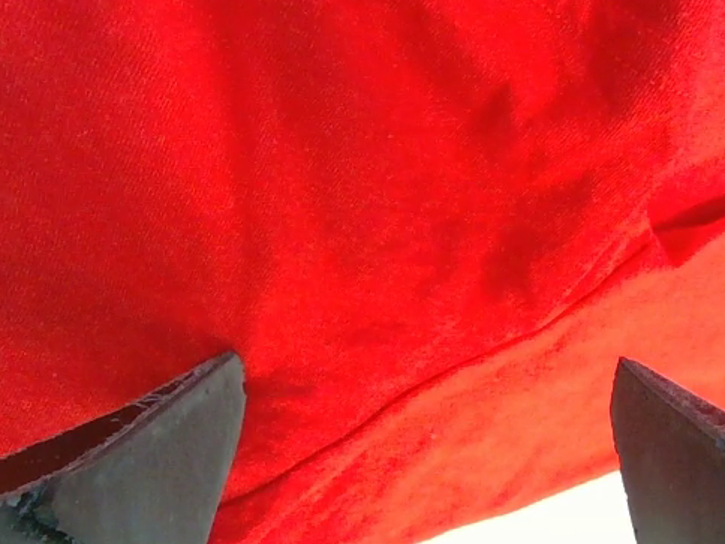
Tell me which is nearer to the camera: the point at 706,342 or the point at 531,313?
the point at 531,313

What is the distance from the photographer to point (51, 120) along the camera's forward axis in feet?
0.383

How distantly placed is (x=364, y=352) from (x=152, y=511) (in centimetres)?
6.5

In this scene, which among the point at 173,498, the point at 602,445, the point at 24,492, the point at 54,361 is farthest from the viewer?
the point at 602,445

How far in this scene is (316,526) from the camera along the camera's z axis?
0.189 m

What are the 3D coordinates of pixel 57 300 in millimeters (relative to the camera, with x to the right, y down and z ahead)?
(-60, 6, 134)

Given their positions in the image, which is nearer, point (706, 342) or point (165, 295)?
point (165, 295)

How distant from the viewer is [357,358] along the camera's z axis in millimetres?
156

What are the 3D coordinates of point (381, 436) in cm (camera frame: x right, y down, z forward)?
(0.5, 4.4, 17.2)

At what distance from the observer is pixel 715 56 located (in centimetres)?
14.2

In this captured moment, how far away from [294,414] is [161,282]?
46 millimetres

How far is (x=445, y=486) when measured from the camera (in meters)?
0.199

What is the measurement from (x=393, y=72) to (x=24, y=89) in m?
0.063

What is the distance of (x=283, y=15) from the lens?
117mm

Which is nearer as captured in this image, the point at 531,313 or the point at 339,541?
the point at 531,313

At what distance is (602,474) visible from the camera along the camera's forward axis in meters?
0.228

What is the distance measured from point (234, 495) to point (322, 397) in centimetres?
4.1

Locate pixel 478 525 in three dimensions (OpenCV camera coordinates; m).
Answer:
(0.043, 0.094, 0.235)

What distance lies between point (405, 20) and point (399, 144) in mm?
24

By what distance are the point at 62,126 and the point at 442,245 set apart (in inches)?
3.09

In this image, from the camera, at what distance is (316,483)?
0.573ft

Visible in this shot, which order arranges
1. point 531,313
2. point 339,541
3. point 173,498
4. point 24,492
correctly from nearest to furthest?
point 24,492 < point 173,498 < point 531,313 < point 339,541

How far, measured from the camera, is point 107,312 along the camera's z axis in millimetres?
138
